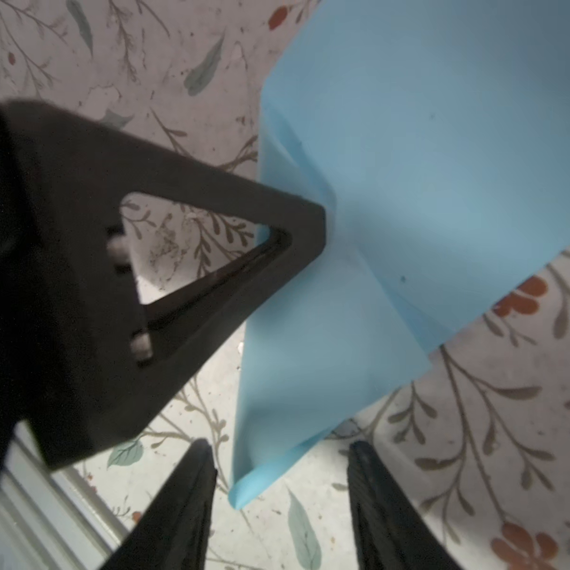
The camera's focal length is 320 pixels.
tool tip to the paper located at 470,125, distance please -> About 4.2 inches
